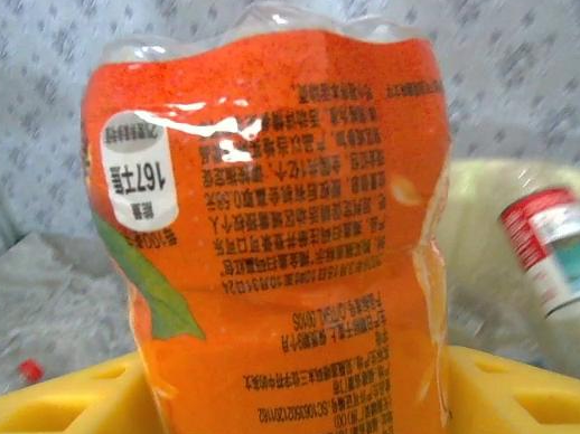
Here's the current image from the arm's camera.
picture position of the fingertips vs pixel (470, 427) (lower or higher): higher
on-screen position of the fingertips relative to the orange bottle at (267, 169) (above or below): below
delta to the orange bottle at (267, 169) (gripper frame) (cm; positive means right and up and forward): [0, 5, -2]
